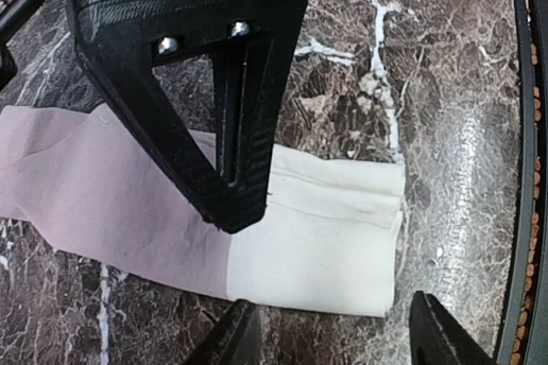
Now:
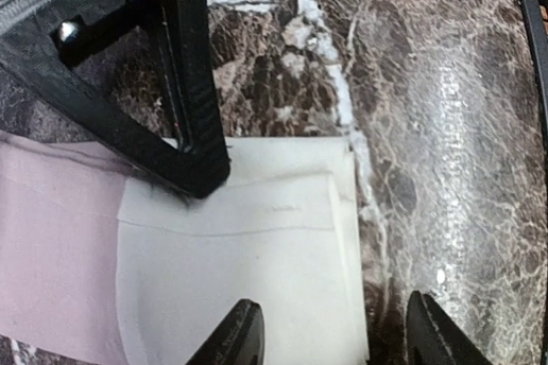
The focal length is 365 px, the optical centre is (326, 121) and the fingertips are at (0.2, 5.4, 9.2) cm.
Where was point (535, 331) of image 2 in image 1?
[498, 303]
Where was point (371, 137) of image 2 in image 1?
[407, 158]
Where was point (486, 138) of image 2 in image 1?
[480, 170]
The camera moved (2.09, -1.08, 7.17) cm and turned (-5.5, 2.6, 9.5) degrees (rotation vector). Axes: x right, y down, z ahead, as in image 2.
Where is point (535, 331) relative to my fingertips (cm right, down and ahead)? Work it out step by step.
Same point in image 1: (498, 303)
Lens distortion: too large to triangulate
Depth by eye ≈ 9.9 cm
Right of the camera ≈ 7.4 cm
Down from the camera ≈ 7.5 cm
From the fingertips = (right, down, depth) - fingertips = (7.4, 7.5, 9.9) - (0.2, 5.4, 9.2) = (7.2, 2.1, 0.7) cm
Between the fingers? no
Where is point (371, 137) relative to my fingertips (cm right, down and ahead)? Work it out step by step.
Same point in image 1: (407, 158)
Lens distortion: small
With the camera's turn undone = (407, 158) rotated by (5.5, -2.6, -9.5) degrees = (392, 110)
Shift in y = 110 - 137 = -27 px
Pixels from centre = 110 - 121 = -11 px
Depth = (focal length · move down - pixels from centre · move ahead) / shift = (365 · (-1.08) - (-11) · 7.17) / (-27) = (-394.2 - (-78.87)) / (-27) = -315.33 / (-27) = 11.7 cm
Right of the camera = (x - centre x) · depth / focal length = (371 - 326) · 11.7 / 365 = 1.4 cm
Down from the camera = (y - centre y) · depth / focal length = (137 - 121) · 11.7 / 365 = 0.5 cm
From the fingertips = (right, down, depth) - fingertips = (1.4, 0.5, 11.7) - (0.2, 5.4, 9.2) = (1.2, -4.9, 2.5) cm
Between the fingers? no
